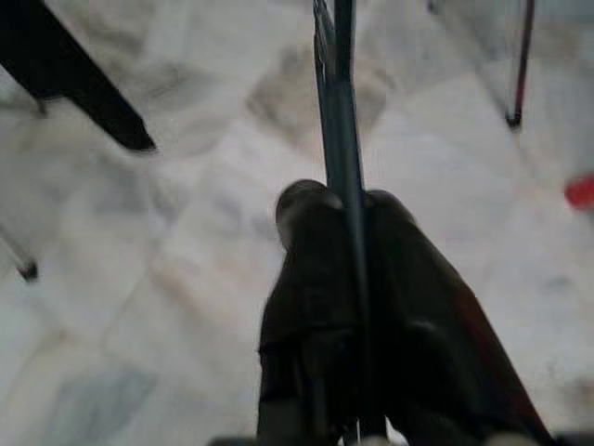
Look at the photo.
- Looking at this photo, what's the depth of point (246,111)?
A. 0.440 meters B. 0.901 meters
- B
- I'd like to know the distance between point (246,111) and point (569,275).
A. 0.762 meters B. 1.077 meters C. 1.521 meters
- A
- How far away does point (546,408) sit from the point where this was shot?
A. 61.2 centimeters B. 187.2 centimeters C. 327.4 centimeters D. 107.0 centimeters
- A
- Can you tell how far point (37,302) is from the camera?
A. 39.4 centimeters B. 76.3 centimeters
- B
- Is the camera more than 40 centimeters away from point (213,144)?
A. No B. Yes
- B
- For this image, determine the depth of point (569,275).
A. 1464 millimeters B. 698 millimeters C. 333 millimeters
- B
